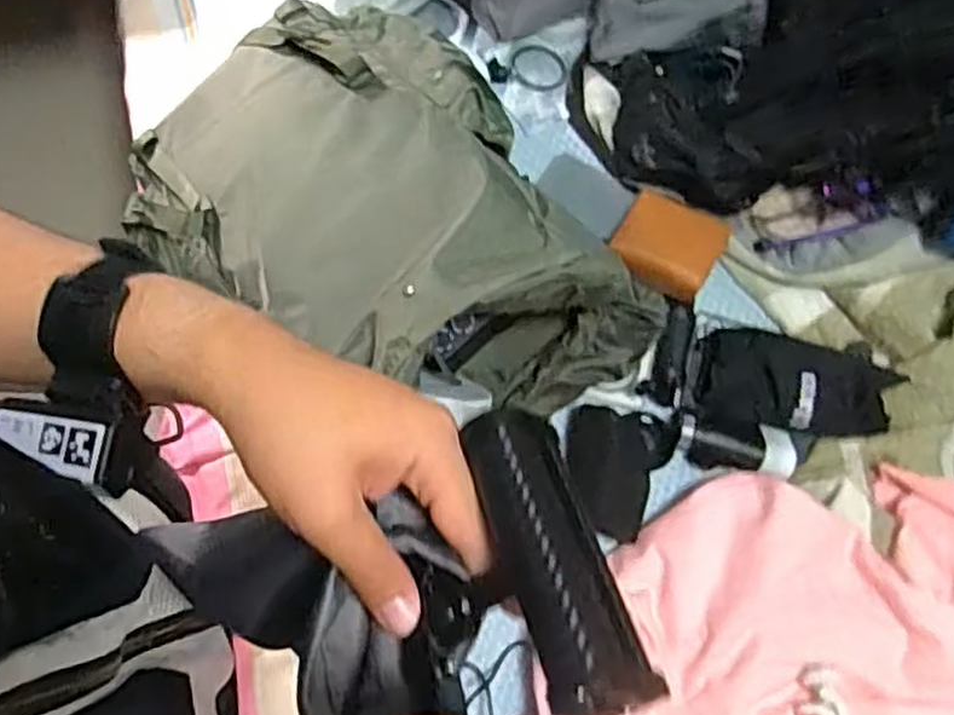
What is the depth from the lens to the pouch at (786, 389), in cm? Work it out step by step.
Opposite edges: (699, 357), (904, 380)
Real size across the line of sight: about 21.1 cm
Apparent size = sqrt((904 - 699)^2 + (380 - 357)^2) = 206 px
Focal length: about 820 px
Distance from the camera = focal length * real size / apparent size = 820 * 21.1 / 206 = 84.0 cm
